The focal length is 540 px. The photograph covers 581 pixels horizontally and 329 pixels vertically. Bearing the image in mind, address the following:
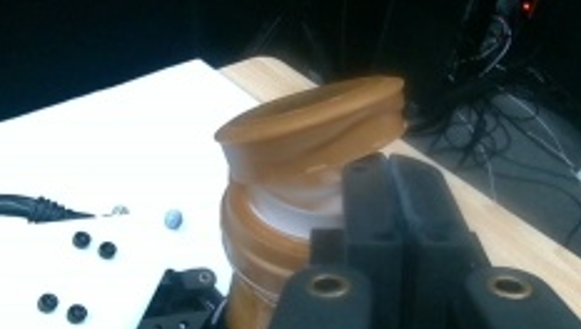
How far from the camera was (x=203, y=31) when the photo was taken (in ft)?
4.603

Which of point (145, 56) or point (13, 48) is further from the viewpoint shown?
point (145, 56)

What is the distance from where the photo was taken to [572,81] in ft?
5.530

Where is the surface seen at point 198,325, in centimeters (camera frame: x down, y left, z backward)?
(5.6, 3.2, -19.1)

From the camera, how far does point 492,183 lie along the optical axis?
5.081 ft

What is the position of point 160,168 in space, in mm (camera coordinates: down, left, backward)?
(4, 107, -466)

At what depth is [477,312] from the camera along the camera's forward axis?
0.064 metres

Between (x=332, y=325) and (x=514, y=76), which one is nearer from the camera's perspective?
(x=332, y=325)

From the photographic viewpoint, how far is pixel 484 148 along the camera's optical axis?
1.670m

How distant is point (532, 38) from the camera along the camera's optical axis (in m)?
1.812

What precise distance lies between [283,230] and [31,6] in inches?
45.58

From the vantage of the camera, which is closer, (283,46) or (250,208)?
(250,208)

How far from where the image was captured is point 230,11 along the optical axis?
4.663 ft

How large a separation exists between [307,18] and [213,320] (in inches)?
51.86

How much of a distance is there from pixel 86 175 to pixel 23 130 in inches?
3.23

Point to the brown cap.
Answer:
(312,135)

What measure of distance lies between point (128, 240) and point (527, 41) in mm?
1931

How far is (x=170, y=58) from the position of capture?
1383mm
